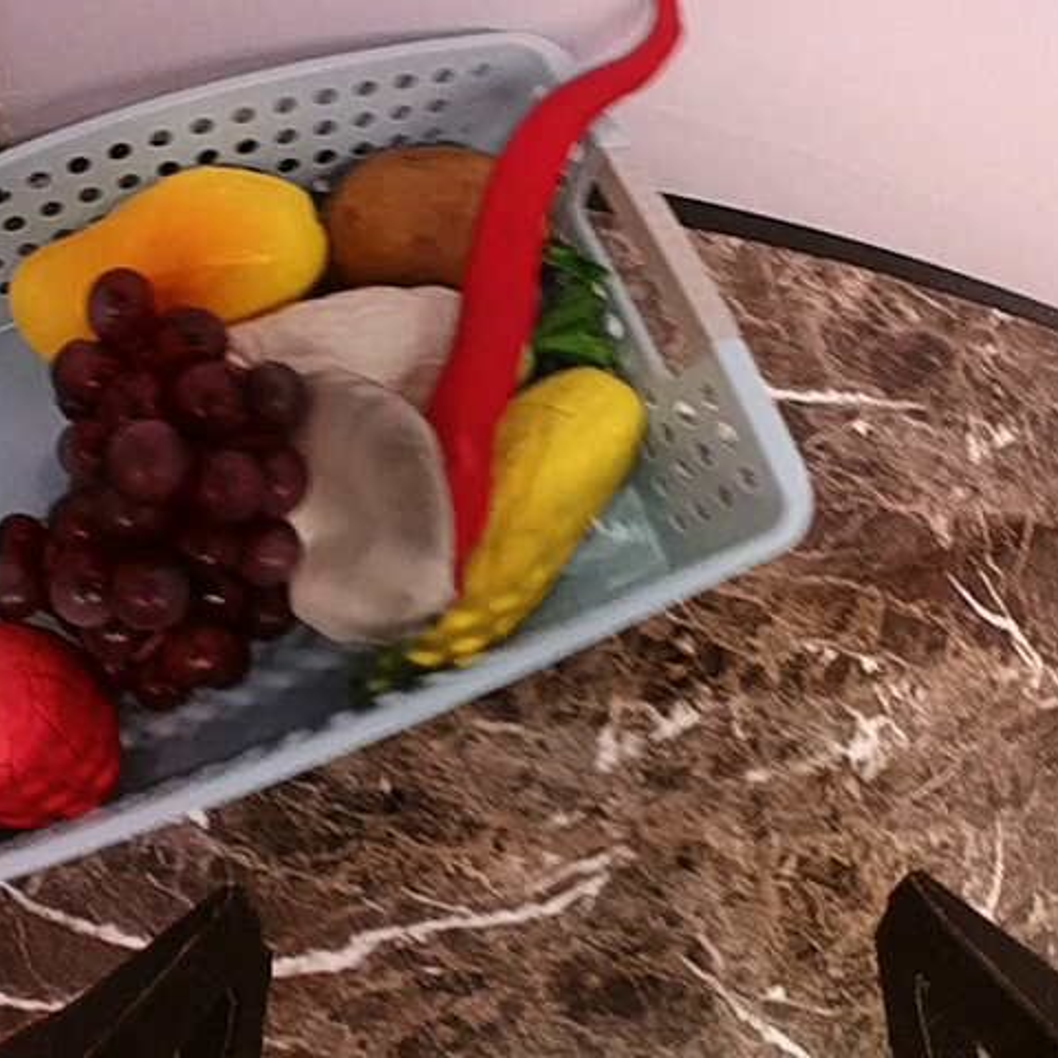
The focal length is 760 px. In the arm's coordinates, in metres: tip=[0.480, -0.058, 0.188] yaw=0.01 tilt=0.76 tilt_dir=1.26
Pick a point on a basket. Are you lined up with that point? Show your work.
Basket: at (717, 501)
Going straight down, the gripper lands at: (436, 828)
Offset right in the image ≈ 0.084 m
Offset up in the image ≈ 0.105 m
Image right, in the arm's axes = (cos(yaw), sin(yaw)) = (cos(0.01), sin(0.01)) = (1.000, 0.010)
Image up, in the arm's axes = (-sin(yaw), cos(yaw)) = (-0.010, 1.000)
Move = offset right × image right + offset up × image up = 0.084 × (1.000, 0.010) + 0.105 × (-0.010, 1.000) = (0.083, 0.106) m
Target = tip + move = (0.480, -0.058) + (0.083, 0.106) = (0.563, 0.048) m
Length of the move = √(0.083² + 0.106²) = 0.135 m
Lined up (within 0.02 m)? 0.135 ≥ 0.02, so no
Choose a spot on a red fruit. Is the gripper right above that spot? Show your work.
Red fruit: at (16, 721)
Going straight down, the gripper lands at: (436, 828)
Offset right in the image ≈ -0.125 m
Offset up in the image ≈ 0.026 m
Image right, in the arm's axes = (cos(yaw), sin(yaw)) = (cos(0.01), sin(0.01)) = (1.000, 0.010)
Image up, in the arm's axes = (-sin(yaw), cos(yaw)) = (-0.010, 1.000)
Move = offset right × image right + offset up × image up = -0.125 × (1.000, 0.010) + 0.026 × (-0.010, 1.000) = (-0.125, 0.025) m
Target = tip + move = (0.480, -0.058) + (-0.125, 0.025) = (0.355, -0.033) m
Length of the move = √((-0.125)² + 0.025²) = 0.127 m
Lined up (within 0.02 m)? 0.127 ≥ 0.02, so no
